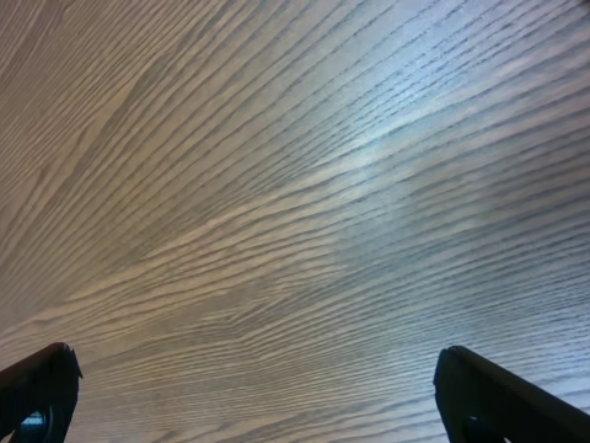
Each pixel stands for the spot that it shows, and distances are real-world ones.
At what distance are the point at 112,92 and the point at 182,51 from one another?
2.97 inches

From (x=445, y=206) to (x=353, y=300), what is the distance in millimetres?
84

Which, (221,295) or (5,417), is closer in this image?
(5,417)

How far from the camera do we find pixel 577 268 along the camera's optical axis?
0.696 feet

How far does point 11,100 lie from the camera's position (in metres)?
0.348

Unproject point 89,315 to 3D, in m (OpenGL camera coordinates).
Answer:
(-0.209, -0.096, -0.386)

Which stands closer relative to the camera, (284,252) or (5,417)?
(5,417)

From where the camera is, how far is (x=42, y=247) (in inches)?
15.29

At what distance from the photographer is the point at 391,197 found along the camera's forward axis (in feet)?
0.781

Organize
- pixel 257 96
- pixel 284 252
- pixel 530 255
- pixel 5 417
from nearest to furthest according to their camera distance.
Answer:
pixel 5 417 < pixel 530 255 < pixel 257 96 < pixel 284 252

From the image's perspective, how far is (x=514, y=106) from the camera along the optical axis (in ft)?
0.667

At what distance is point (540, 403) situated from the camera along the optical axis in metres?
0.069

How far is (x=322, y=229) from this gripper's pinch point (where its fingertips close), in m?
0.171

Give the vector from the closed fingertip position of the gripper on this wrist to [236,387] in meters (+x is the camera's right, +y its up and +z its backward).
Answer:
(-0.039, -0.103, -0.235)

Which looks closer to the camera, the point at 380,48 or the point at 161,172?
the point at 380,48

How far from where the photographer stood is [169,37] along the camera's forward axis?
0.875ft

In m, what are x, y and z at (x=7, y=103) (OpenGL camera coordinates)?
(-0.274, 0.112, -0.352)

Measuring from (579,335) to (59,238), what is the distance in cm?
41.1

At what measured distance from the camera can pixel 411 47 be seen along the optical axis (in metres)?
0.213

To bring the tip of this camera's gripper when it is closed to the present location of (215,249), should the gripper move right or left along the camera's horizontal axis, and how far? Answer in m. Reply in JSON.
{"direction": "left", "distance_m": 0.051}

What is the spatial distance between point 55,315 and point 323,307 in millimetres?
313

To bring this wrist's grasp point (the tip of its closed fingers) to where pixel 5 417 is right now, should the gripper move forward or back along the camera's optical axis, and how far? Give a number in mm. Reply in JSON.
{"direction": "back", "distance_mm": 30}

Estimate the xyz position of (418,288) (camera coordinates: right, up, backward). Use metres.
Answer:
(0.073, -0.040, -0.247)

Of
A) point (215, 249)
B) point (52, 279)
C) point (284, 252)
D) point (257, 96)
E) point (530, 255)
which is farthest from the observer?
point (52, 279)

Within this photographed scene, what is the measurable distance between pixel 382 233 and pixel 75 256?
0.968 feet

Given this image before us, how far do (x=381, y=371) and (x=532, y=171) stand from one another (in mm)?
152

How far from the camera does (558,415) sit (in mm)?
65
